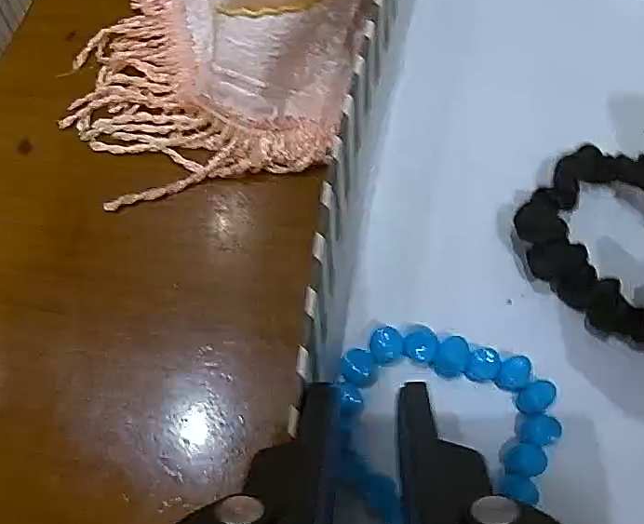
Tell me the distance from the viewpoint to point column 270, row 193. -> 17.5 cm
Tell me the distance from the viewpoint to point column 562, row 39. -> 19.0 cm
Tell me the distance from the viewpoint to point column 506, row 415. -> 14.9 cm
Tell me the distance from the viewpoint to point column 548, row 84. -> 18.3 cm
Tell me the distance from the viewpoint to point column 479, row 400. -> 15.0 cm
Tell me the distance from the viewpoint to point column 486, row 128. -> 17.6 cm
